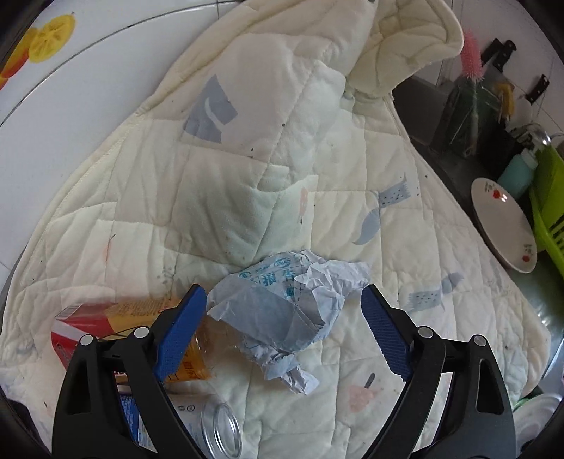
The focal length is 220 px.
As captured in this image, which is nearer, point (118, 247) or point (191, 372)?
point (191, 372)

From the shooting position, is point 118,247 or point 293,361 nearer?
point 293,361

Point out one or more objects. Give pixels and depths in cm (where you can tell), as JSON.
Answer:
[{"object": "crumpled blue paper", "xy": [286, 311], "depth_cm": 11.7}, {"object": "white quilt", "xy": [247, 177], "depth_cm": 12.3}, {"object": "orange bottle", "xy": [190, 353]}]

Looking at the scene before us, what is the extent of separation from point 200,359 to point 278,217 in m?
0.11

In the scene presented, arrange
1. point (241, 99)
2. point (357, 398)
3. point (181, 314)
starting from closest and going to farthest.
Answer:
1. point (181, 314)
2. point (241, 99)
3. point (357, 398)

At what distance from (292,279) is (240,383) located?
108 millimetres

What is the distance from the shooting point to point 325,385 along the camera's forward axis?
0.14 meters

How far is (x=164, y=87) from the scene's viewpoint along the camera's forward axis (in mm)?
124

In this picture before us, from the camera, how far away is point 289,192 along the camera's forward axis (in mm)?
142

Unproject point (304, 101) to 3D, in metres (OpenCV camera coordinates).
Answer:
(0.011, -0.068, 0.102)

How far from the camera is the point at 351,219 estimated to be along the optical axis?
202mm

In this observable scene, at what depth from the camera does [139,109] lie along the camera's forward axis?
0.12 meters

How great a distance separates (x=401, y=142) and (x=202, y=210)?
21.5 cm

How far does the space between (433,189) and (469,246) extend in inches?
3.34

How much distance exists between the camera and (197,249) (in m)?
0.15

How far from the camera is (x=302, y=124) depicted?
0.365ft

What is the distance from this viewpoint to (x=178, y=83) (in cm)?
12.2

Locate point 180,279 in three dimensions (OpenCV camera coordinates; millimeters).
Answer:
(-84, 42, 161)
